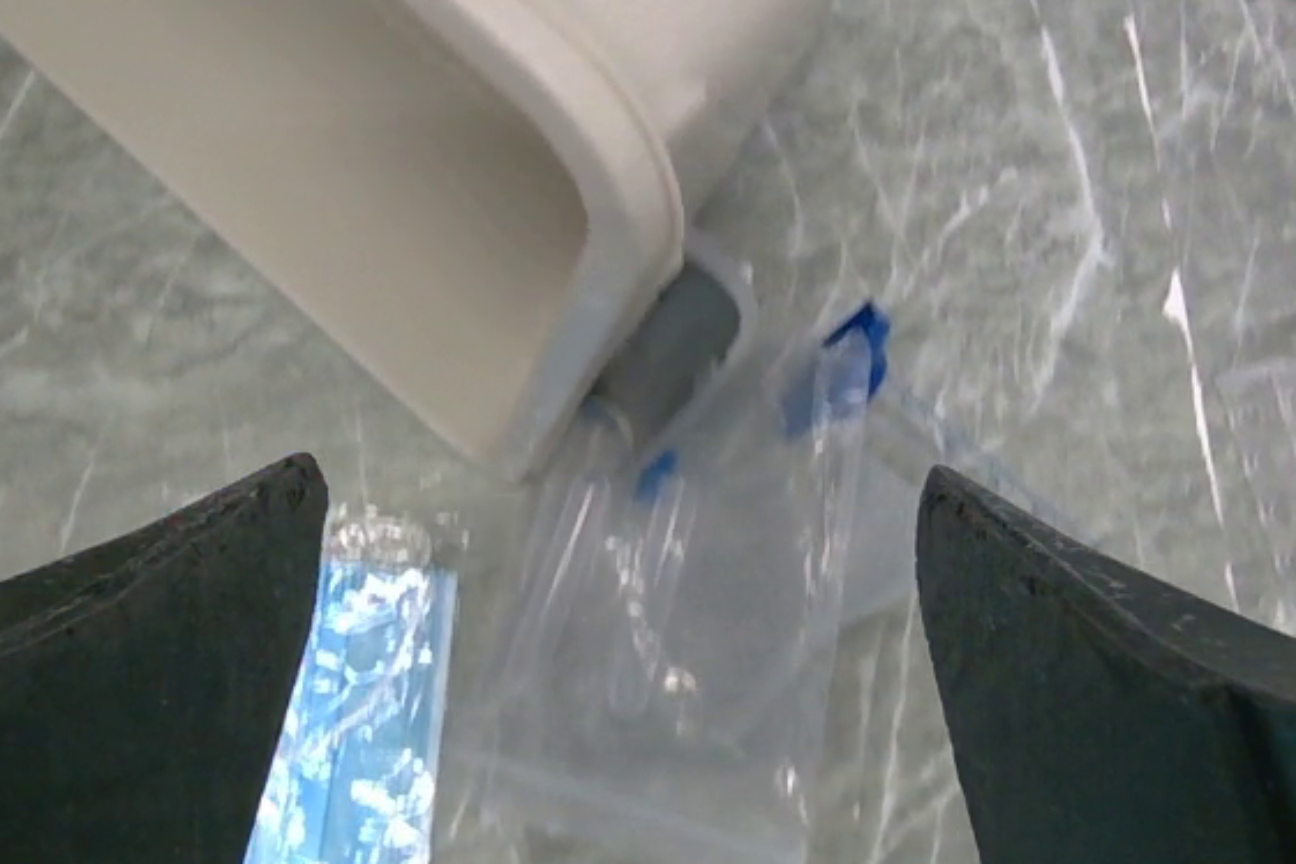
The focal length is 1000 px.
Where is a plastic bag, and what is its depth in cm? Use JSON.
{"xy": [652, 705], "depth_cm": 33.4}
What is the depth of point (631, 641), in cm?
33.7
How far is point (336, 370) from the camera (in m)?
0.34
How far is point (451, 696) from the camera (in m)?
0.32
